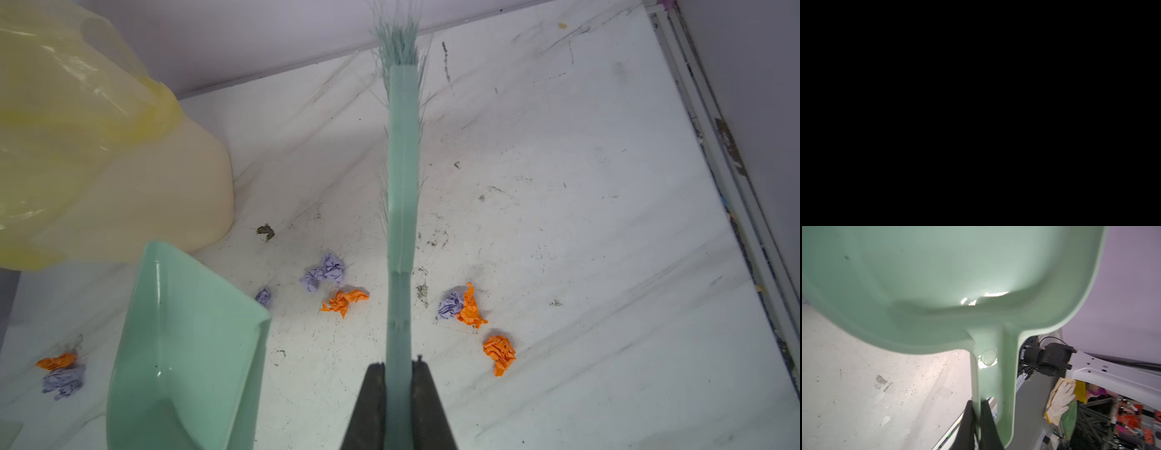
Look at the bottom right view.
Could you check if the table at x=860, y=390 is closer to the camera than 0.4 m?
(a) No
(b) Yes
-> b
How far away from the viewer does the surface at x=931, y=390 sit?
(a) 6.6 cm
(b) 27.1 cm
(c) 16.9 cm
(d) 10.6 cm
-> b
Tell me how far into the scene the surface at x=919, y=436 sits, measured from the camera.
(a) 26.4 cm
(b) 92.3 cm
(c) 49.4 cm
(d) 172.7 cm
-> a
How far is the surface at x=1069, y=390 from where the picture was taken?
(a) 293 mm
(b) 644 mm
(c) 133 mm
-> b
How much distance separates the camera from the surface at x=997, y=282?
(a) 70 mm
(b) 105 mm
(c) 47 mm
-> a
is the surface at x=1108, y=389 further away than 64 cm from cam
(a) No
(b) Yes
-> a
